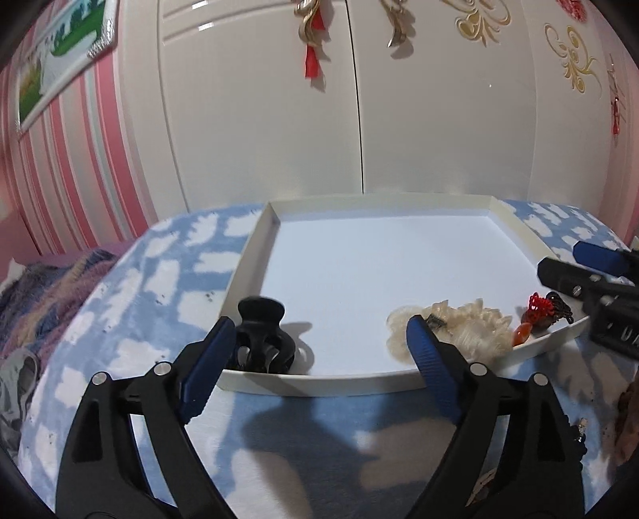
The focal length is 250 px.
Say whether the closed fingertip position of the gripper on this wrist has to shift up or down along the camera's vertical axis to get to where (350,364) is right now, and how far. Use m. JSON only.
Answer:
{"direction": "down", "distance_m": 0.041}

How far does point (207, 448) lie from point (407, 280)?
0.699ft

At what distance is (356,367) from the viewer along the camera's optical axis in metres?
0.15

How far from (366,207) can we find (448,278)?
0.14 metres

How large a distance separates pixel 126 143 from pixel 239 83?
97.4 cm

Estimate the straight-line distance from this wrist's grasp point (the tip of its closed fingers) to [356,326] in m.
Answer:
0.07

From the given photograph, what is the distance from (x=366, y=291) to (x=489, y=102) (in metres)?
0.40

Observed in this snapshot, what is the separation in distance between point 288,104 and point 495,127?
14.41 inches

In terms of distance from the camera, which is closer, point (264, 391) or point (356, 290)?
point (264, 391)

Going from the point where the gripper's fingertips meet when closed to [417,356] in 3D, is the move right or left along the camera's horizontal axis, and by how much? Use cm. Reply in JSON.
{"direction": "right", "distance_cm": 4.3}

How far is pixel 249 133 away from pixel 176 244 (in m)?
0.20

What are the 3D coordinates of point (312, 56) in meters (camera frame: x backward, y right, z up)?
(-0.271, -0.010, 0.286)

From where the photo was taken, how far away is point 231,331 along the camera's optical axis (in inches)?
4.11

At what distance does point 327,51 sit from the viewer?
27.1cm

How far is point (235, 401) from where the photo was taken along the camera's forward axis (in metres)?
0.14

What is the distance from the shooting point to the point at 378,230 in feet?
0.96

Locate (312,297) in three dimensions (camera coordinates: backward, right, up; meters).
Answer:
(-0.213, -0.006, -0.037)

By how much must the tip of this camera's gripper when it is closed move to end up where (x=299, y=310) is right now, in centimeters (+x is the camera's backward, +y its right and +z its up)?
(-7.2, -1.6, -1.1)

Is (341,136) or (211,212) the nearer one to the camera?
(341,136)

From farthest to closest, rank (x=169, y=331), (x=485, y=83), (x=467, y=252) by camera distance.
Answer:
(x=485, y=83) → (x=467, y=252) → (x=169, y=331)

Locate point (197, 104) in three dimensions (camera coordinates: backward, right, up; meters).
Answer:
(-0.305, -0.195, 0.240)

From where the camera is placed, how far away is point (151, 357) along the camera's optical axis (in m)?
0.16

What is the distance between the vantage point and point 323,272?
0.789ft

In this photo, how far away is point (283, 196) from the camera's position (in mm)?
398

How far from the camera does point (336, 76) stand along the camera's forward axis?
29.3 cm

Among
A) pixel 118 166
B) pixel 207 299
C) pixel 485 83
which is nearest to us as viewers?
pixel 207 299

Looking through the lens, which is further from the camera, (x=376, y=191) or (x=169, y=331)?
(x=376, y=191)
